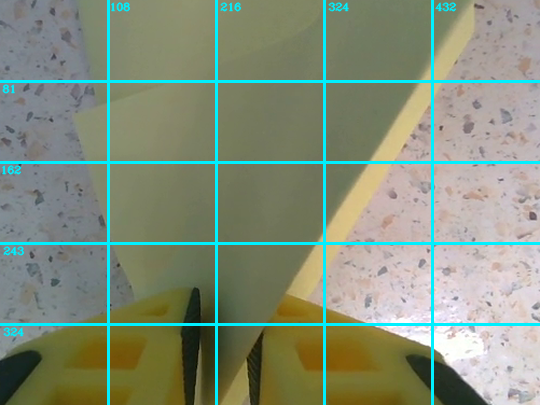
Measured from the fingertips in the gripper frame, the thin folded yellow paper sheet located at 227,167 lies 0.0 inches to the right, 0.9 inches up and 0.9 inches forward.
